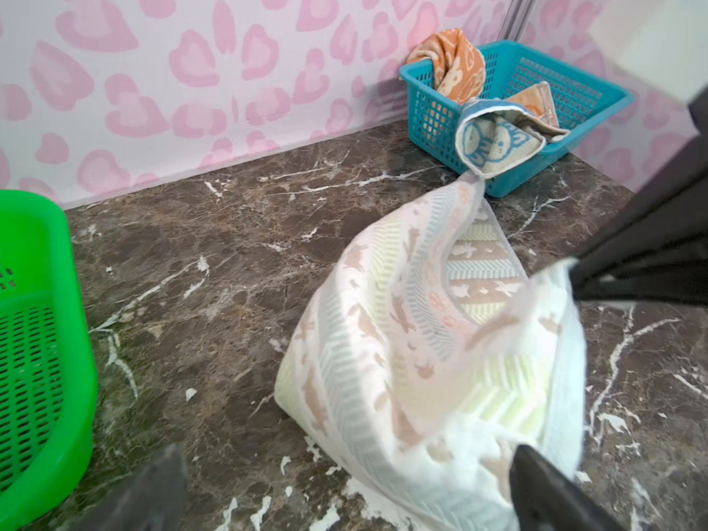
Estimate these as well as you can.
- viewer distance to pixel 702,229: 5.0 inches
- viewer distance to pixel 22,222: 11.1 inches
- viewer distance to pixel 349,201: 19.2 inches
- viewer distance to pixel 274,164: 20.4 inches
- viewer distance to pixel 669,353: 15.6 inches
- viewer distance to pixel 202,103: 18.3 inches
